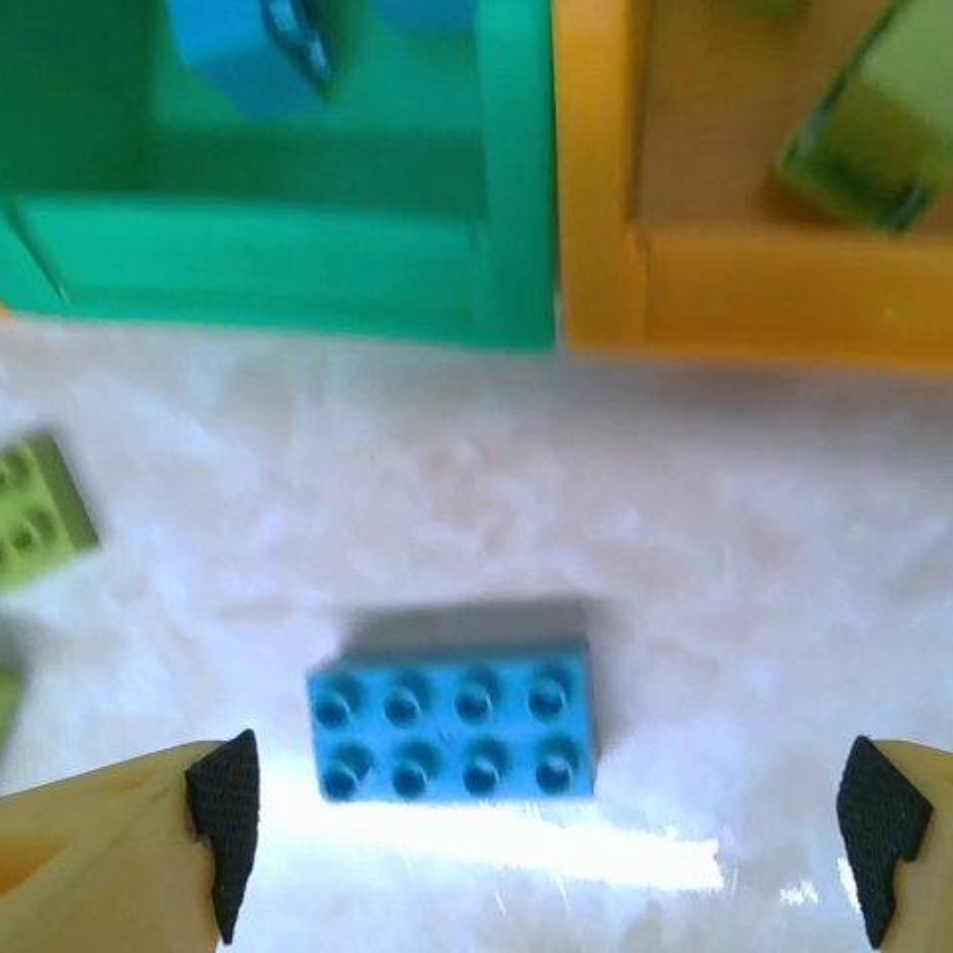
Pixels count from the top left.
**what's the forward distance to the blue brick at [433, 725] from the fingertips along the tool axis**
0.065 meters

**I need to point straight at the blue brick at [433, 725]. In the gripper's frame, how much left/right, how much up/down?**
0.025 meters left / 0.052 meters down

